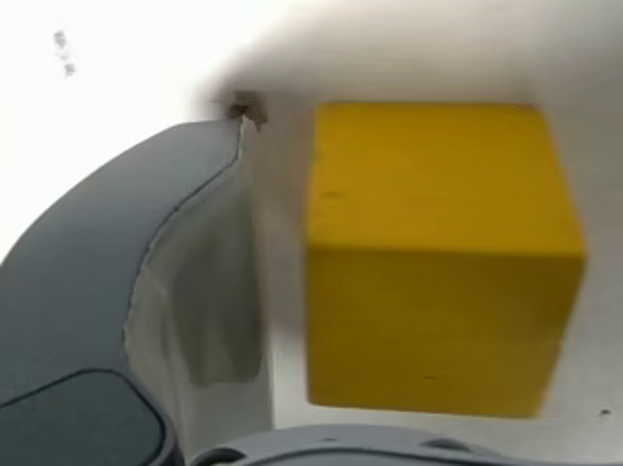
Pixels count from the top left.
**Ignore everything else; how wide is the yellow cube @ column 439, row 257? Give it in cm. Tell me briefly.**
Just about 3.9 cm.

